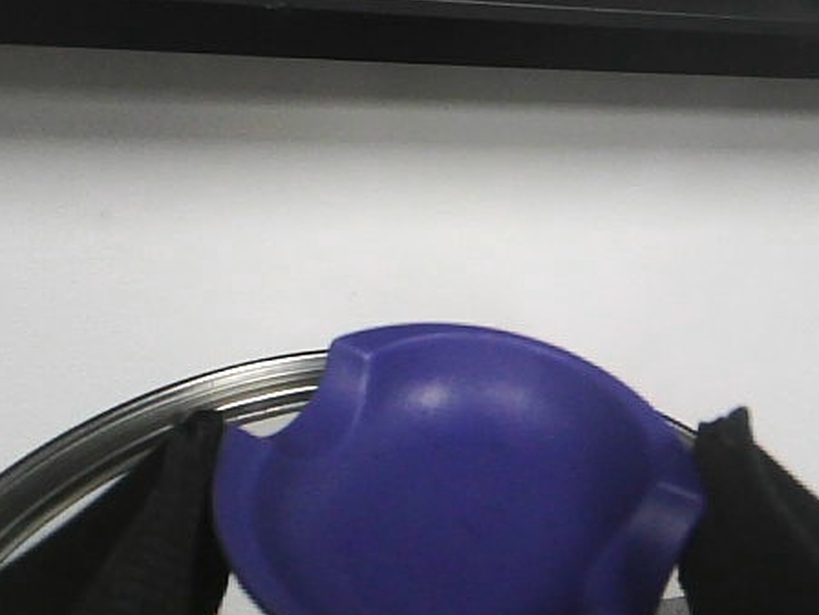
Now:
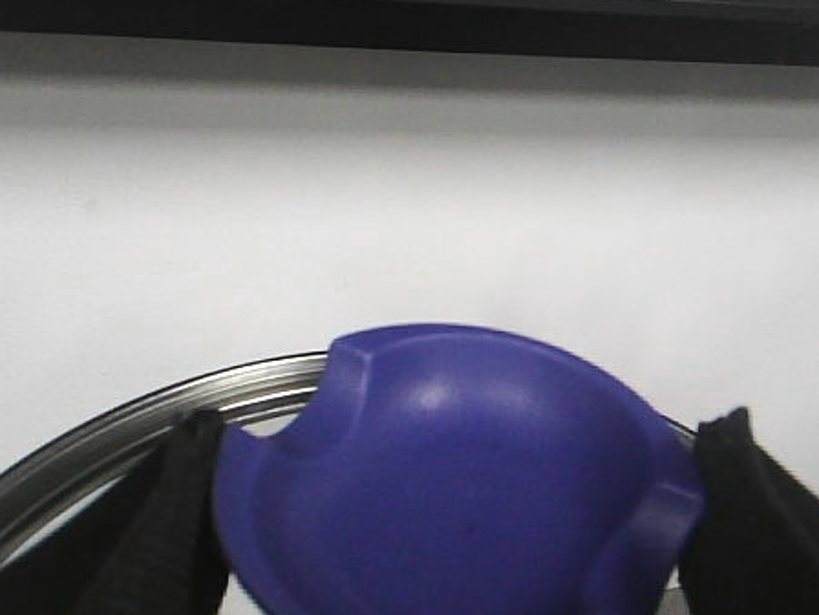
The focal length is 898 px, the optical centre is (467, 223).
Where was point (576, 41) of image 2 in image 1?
[582, 54]
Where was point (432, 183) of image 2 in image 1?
[438, 194]
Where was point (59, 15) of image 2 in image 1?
[74, 29]
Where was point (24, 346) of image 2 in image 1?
[35, 354]
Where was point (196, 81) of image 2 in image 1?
[206, 93]
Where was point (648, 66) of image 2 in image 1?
[652, 79]
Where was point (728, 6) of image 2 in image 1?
[732, 20]
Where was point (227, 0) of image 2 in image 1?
[239, 15]
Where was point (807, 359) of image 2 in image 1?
[810, 370]
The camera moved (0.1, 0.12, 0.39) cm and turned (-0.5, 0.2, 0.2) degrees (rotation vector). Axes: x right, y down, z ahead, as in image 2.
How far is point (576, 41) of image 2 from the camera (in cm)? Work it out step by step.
Same point in image 1: (582, 54)
Lens distortion: small
Without the rotation = (582, 54) rotated by (0.5, -0.2, -0.2) degrees = (578, 46)
Shift in y = 46 - 41 = 5 px, too small to triangulate
Depth ≈ 33.3 cm
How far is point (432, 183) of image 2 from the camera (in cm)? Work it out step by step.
Same point in image 1: (438, 194)
Lens distortion: small
Without the rotation = (438, 194) rotated by (0.5, -0.2, -0.2) degrees = (435, 186)
Shift in x = 435 - 432 = 3 px, too small to triangulate
Depth ≈ 39.7 cm
